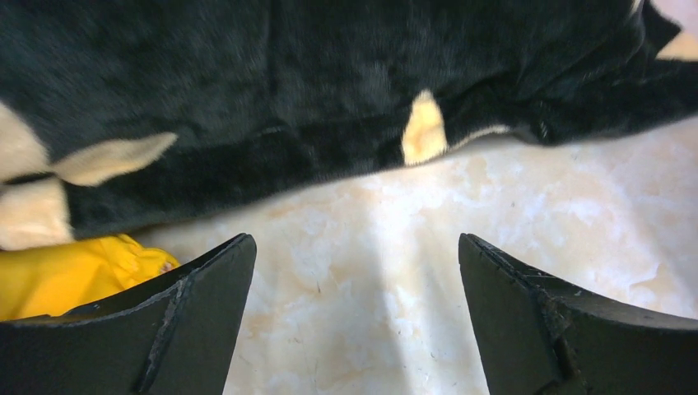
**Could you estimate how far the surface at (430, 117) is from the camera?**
The distance from the camera to the surface at (430, 117) comes out to 24.4 cm.

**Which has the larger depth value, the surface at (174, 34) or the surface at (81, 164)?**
In this photo, of the surface at (174, 34) and the surface at (81, 164), the more distant one is the surface at (81, 164).

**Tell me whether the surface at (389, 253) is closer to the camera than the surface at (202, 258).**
Nope.

